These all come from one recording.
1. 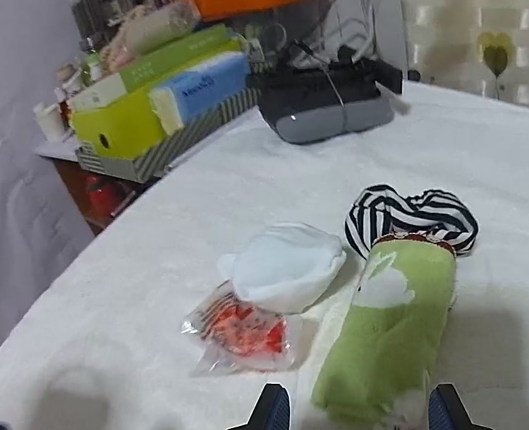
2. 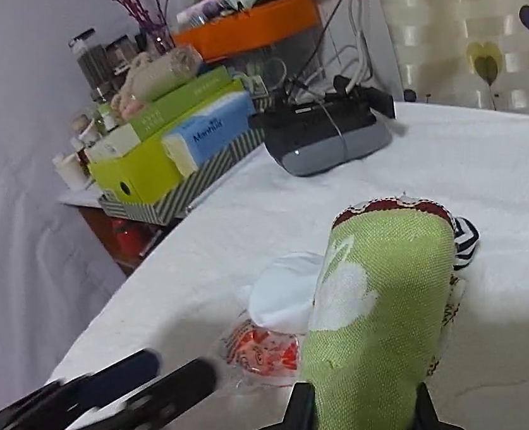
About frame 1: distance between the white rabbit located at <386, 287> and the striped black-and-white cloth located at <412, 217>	5.8 cm.
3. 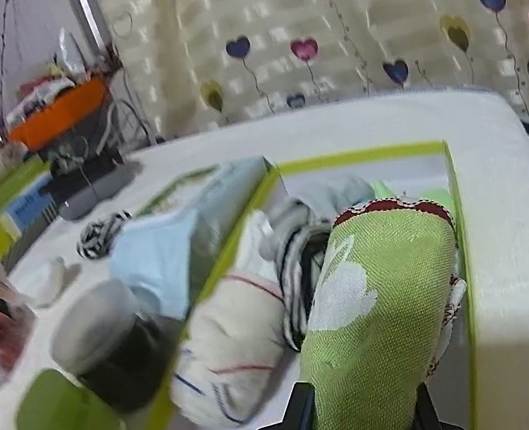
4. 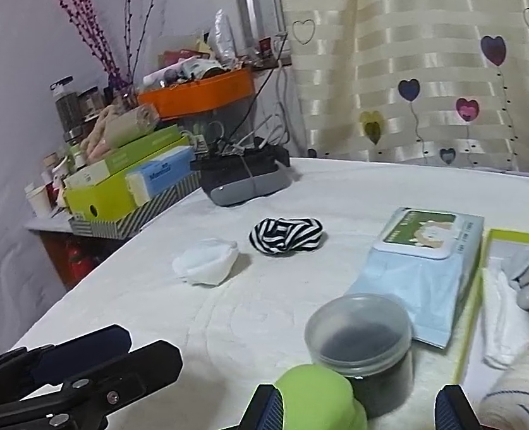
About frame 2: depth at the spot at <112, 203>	60.6 cm.
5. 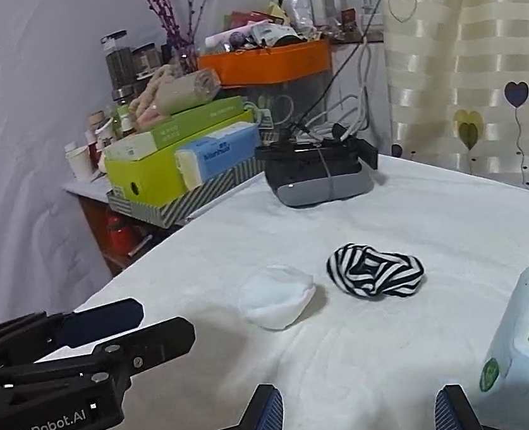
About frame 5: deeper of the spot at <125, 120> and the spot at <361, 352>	The spot at <125, 120>.
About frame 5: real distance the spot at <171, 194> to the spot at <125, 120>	38.1 cm.
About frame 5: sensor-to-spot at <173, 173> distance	65.7 cm.
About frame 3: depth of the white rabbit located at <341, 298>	11.9 cm.
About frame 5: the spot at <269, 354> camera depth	30.7 cm.
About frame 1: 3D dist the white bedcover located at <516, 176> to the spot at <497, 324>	16.6 cm.
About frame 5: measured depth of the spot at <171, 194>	66.7 cm.
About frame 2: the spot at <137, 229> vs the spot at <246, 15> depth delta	44.2 cm.
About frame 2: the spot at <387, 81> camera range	72.2 cm.
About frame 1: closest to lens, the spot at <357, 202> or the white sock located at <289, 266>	The white sock located at <289, 266>.
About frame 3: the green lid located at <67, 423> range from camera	17.3 cm.
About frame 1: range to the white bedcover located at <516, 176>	29.0 cm.
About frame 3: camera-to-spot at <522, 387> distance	13.7 cm.
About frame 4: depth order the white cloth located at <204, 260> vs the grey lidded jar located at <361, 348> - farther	The white cloth.
